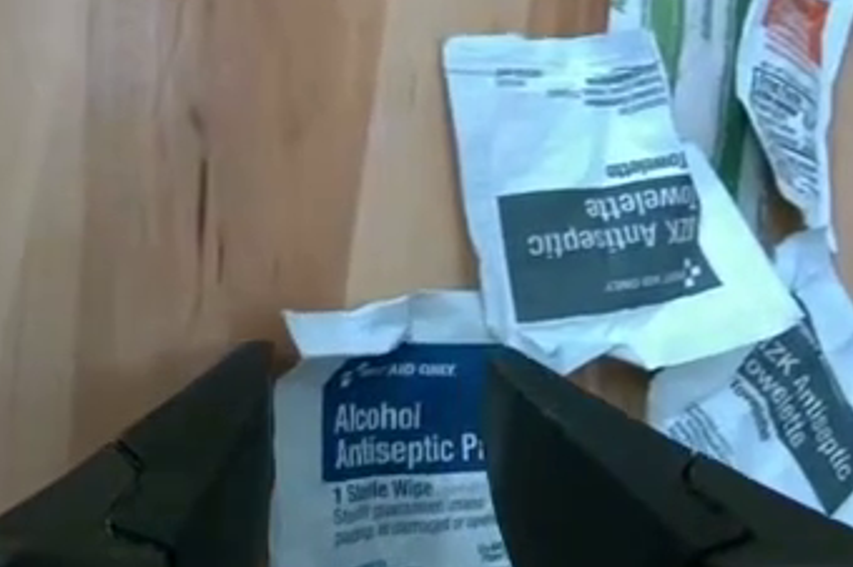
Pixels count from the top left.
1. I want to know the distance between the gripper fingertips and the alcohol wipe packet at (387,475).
~0.4 inches
